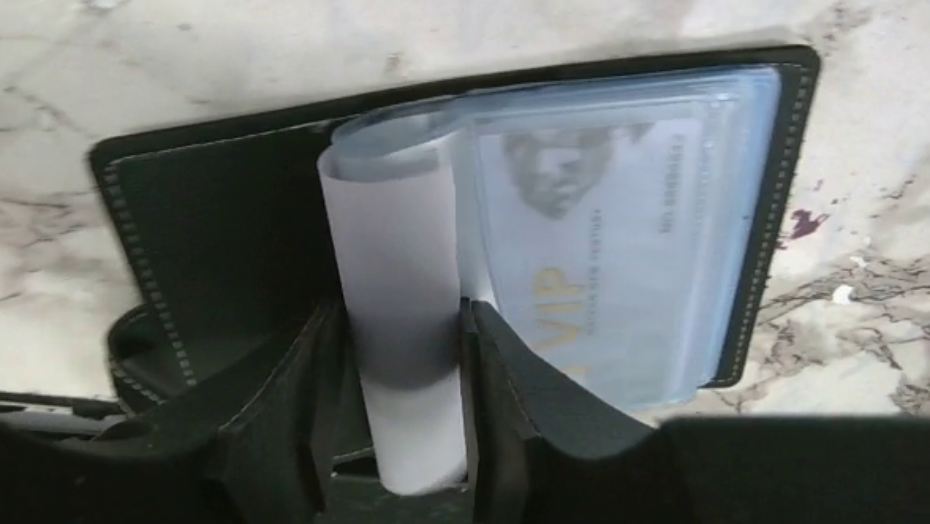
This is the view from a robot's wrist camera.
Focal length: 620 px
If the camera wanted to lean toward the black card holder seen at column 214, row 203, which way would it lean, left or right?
Left
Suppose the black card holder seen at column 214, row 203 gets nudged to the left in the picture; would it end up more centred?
No
